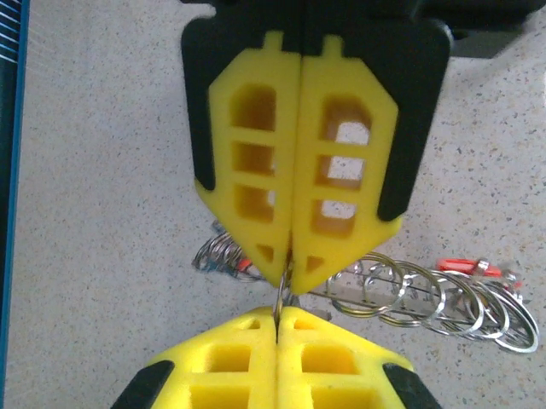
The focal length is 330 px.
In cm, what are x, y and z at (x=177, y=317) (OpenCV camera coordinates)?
(-10.6, 12.6, 36.8)

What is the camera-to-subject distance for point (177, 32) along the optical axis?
41.0 centimetres

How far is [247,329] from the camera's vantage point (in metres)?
0.08

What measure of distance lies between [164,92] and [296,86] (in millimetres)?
387

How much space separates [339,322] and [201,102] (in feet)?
0.88

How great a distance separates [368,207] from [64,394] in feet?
1.72

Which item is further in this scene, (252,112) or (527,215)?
(527,215)

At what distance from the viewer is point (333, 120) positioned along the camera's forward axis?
7.2cm

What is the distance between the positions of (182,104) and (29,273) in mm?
345

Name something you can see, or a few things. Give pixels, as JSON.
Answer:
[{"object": "keyring", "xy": [443, 306]}]

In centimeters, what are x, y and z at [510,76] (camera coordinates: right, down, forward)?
(19.0, -10.2, 26.2)

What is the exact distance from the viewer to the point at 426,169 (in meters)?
0.28

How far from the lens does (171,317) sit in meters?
0.37

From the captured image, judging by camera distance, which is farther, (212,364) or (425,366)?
(425,366)

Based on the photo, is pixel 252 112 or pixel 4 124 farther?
pixel 4 124

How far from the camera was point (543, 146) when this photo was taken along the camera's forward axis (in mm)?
249

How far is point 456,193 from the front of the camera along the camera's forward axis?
26.9cm

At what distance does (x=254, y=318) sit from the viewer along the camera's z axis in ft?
0.27
